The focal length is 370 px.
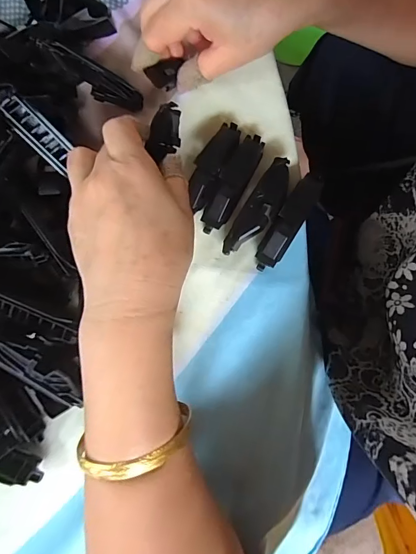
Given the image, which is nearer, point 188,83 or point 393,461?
point 393,461

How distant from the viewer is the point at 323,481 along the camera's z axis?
1.118ft

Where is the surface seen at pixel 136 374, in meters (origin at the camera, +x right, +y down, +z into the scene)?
(-0.032, 0.042, 0.198)

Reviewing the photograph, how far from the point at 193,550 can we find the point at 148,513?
3.0cm

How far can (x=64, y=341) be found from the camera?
0.27m

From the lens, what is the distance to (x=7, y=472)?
0.28 metres

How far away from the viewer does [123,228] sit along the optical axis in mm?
203

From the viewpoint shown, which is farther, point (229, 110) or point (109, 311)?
point (229, 110)

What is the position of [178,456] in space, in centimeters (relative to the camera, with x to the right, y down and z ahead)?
(-1.2, 8.6, 21.5)

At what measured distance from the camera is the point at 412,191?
0.34 meters

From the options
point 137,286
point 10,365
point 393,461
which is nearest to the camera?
point 137,286

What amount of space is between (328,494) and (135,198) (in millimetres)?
295

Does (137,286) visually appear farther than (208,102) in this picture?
No

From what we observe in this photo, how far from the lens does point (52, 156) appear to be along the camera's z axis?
267mm

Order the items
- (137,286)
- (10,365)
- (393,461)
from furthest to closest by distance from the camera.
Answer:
(10,365)
(393,461)
(137,286)

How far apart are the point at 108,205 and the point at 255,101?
0.15 meters

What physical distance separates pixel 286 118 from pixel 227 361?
187mm

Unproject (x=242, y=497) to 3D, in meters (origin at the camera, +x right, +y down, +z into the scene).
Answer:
(0.026, 0.138, 0.278)

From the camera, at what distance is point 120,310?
198 mm

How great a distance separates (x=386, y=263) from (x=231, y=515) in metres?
0.25

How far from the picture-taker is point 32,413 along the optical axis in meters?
0.28

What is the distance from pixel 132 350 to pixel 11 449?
0.13 meters

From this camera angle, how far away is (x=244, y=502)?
278 millimetres
